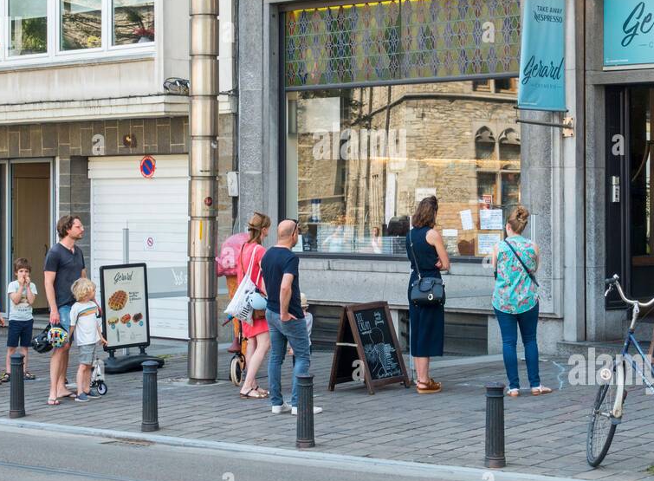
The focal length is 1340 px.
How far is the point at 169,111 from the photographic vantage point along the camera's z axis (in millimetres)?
19876

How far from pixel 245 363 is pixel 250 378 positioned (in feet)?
3.88

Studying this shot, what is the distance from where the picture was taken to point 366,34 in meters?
18.3

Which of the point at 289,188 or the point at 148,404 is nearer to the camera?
the point at 148,404

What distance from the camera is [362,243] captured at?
61.2ft

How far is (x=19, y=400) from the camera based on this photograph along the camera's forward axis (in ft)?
43.8

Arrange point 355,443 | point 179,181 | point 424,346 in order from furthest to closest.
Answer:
point 179,181 > point 424,346 > point 355,443

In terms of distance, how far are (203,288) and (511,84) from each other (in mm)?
4786

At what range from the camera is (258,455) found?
1111cm

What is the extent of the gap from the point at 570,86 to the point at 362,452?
6.73 metres

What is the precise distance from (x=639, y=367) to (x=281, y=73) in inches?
409

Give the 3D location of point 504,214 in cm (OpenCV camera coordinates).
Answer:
(225, -33, 1694)

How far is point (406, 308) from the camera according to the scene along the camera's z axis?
1775cm

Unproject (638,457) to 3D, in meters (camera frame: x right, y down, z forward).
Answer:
(2.39, 1.66, 10.25)

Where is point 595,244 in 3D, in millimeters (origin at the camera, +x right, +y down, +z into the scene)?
(3242, 53, 16098)

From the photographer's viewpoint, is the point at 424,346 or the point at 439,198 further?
the point at 439,198

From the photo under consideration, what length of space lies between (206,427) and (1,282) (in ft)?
40.6

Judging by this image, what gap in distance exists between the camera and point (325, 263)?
18.8 metres

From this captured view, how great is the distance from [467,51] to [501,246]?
4.66 metres

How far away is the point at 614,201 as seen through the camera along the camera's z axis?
1640cm

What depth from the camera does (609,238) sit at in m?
16.4

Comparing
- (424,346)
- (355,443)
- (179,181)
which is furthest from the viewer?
(179,181)

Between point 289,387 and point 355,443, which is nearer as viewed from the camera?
point 355,443
